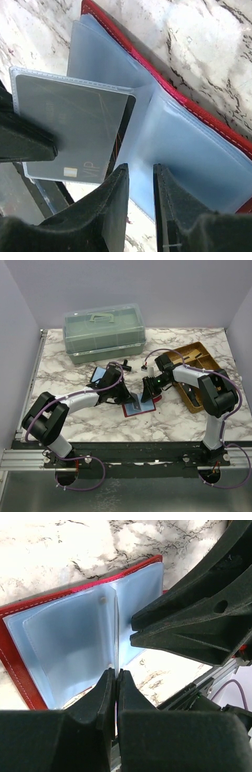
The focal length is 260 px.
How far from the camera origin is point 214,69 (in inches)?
4.64

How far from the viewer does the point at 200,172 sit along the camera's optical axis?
127 mm

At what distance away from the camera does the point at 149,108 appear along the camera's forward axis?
140mm

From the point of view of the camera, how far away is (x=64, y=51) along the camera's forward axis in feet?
0.707

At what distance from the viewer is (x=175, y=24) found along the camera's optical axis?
0.127 metres

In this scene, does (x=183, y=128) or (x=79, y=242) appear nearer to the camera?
(x=79, y=242)

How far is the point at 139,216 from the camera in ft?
0.700

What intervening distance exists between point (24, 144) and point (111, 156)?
0.049 meters

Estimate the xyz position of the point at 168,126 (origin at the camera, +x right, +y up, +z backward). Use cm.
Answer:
(2.2, 0.0, -13.4)

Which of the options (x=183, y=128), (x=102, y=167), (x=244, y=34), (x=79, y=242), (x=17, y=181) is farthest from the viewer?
(x=17, y=181)

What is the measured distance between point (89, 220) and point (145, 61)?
0.092 m

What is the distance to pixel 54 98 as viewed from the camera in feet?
0.431

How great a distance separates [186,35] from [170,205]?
0.081 m

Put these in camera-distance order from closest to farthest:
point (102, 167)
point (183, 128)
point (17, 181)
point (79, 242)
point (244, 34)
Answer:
1. point (79, 242)
2. point (244, 34)
3. point (183, 128)
4. point (102, 167)
5. point (17, 181)

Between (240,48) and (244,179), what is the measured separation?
5.7cm

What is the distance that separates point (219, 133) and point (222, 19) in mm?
49

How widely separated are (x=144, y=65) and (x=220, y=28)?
4.5 centimetres

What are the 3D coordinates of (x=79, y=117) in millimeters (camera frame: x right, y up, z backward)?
(-24, 4, -139)

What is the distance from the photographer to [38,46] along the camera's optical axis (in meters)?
0.248

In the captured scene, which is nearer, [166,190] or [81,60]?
[166,190]

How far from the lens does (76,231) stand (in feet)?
0.208

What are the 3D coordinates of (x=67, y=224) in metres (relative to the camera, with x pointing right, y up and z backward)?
(-0.016, -0.027, -0.071)

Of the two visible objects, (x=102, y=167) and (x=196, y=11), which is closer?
(x=196, y=11)
